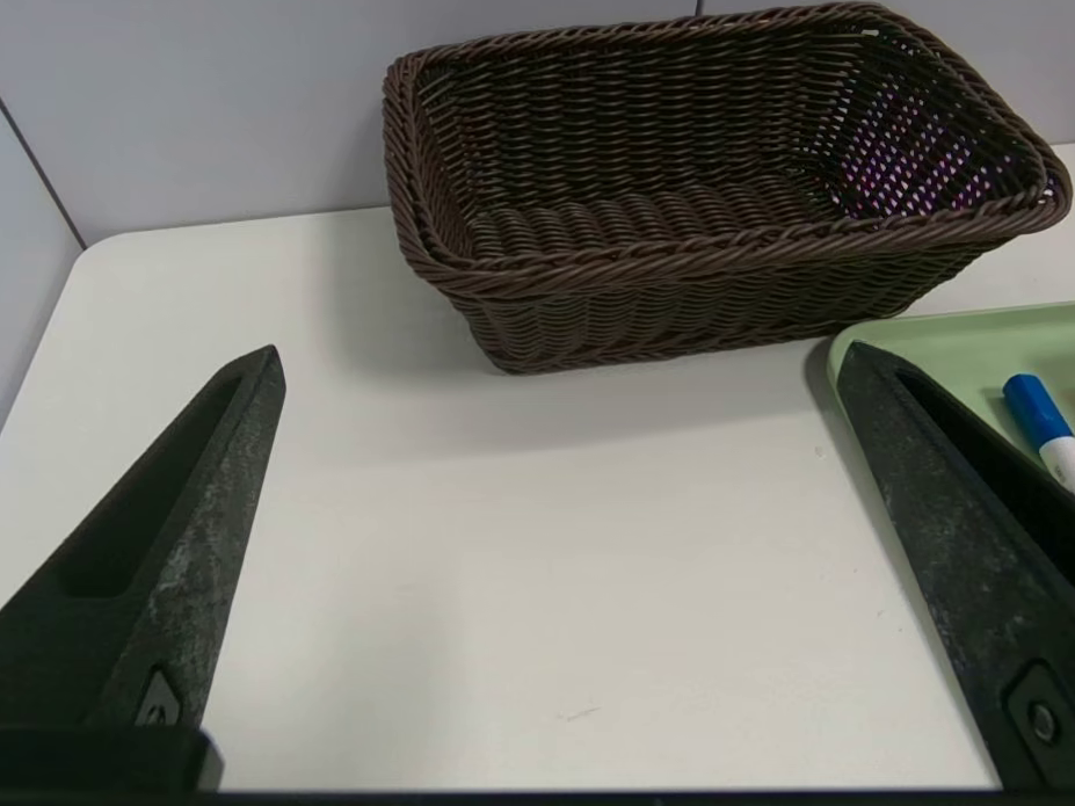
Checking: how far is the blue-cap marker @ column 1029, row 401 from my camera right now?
~34.6 centimetres
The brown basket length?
~29.5 centimetres
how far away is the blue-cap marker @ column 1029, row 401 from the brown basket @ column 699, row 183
~22.3 centimetres
